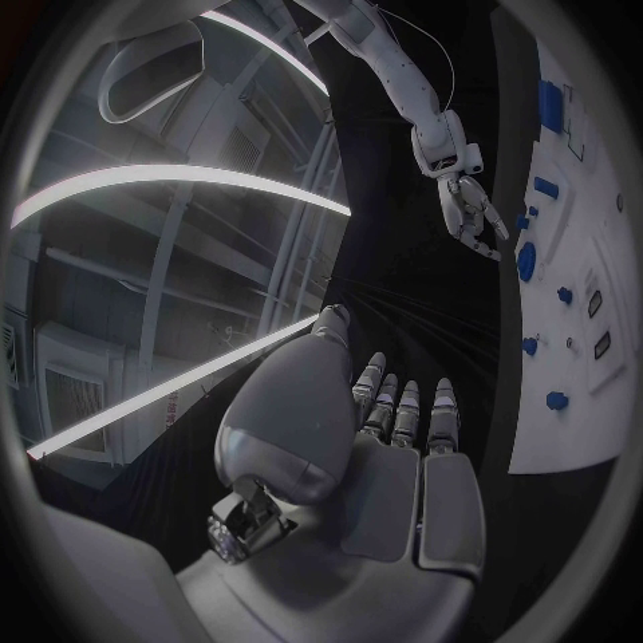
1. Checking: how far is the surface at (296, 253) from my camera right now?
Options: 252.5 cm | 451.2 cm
252.5 cm
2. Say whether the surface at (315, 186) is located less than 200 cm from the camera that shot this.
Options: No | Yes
No
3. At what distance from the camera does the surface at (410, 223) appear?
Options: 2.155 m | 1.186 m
1.186 m
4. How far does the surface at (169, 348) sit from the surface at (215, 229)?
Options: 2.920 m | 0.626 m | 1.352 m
1.352 m
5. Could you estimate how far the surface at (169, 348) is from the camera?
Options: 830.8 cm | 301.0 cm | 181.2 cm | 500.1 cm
181.2 cm
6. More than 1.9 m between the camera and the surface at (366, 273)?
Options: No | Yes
No
